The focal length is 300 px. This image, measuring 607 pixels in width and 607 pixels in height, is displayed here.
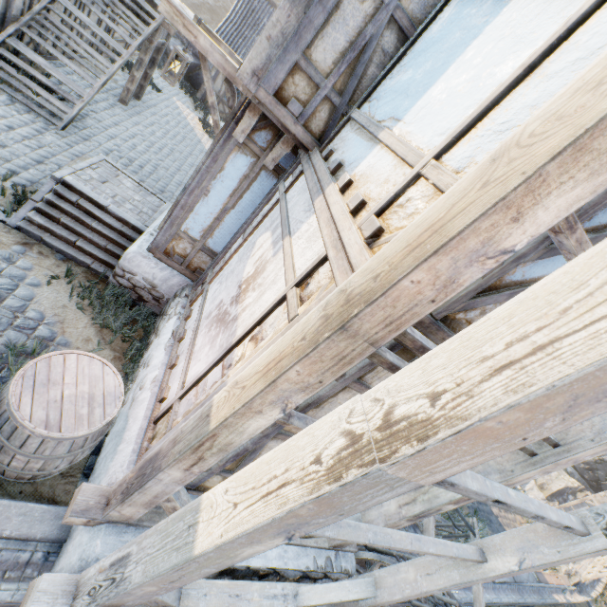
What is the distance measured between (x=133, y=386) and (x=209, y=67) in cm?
461

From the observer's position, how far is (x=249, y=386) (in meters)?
1.73

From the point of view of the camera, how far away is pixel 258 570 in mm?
3256

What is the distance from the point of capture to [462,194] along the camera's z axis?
118 cm

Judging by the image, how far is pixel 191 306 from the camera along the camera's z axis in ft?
15.9

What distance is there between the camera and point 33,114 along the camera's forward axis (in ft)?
22.5

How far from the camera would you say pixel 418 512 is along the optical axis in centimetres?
329

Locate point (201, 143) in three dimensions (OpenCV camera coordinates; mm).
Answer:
(-4428, -6940, 13180)

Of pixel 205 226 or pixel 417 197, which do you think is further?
pixel 205 226

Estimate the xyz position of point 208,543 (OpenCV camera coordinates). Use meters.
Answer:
(-0.42, 1.06, 1.33)

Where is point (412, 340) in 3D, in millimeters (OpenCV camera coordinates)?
(576, 199, 1608)

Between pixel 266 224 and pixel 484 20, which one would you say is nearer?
pixel 484 20

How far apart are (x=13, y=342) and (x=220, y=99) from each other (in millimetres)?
17528

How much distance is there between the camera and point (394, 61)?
304 centimetres

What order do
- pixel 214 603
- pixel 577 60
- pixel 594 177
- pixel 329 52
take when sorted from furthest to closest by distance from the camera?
pixel 329 52, pixel 214 603, pixel 577 60, pixel 594 177

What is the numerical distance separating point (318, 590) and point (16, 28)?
11.9m

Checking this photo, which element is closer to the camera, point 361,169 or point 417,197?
point 417,197

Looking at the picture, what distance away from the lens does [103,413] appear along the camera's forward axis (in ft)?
9.98

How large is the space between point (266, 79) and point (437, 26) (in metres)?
1.69

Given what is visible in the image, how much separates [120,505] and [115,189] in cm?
569

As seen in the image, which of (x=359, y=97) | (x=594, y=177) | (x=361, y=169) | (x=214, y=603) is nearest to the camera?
(x=594, y=177)

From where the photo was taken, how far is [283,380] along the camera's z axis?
157cm

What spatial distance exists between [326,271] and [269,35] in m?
2.77
